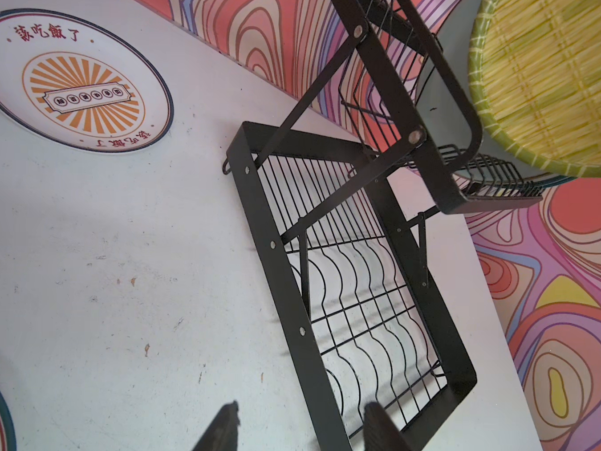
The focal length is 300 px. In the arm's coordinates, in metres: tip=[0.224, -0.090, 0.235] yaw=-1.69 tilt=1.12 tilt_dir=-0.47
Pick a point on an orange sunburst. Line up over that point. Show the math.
Orange sunburst: pixel (54, 71)
Spot straight below the gripper: (142, 438)
Error right in the image: about -0.171 m
Error up in the image: about 0.323 m
Image right, in the arm's axes = (cos(yaw), sin(yaw)) = (cos(-1.69), sin(-1.69)) = (-0.119, -0.993)
Image up, in the arm's axes = (-sin(yaw), cos(yaw)) = (0.993, -0.119)
Move = error right * image right + error up * image up = -0.171 * (-0.119, -0.993) + 0.323 * (0.993, -0.119) = (0.341, 0.131) m
Target = tip + move = (0.224, -0.090) + (0.341, 0.131) = (0.565, 0.041) m
Distance to move = sqrt(0.341^2 + 0.131^2) = 0.365 m
Already lined up (within 0.02 m)? 0.365 >= 0.02, so no
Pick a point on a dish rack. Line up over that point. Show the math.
Dish rack: pixel (374, 340)
Spot straight below the gripper: (142, 438)
Error right in the image: about 0.287 m
Error up in the image: about 0.117 m
Image right, in the arm's axes = (cos(yaw), sin(yaw)) = (cos(-1.69), sin(-1.69)) = (-0.119, -0.993)
Image up, in the arm's axes = (-sin(yaw), cos(yaw)) = (0.993, -0.119)
Move = error right * image right + error up * image up = 0.287 * (-0.119, -0.993) + 0.117 * (0.993, -0.119) = (0.082, -0.299) m
Target = tip + move = (0.224, -0.090) + (0.082, -0.299) = (0.306, -0.389) m
Distance to move = sqrt(0.082^2 + (-0.299)^2) = 0.310 m
Already lined up (within 0.02 m)? 0.310 >= 0.02, so no
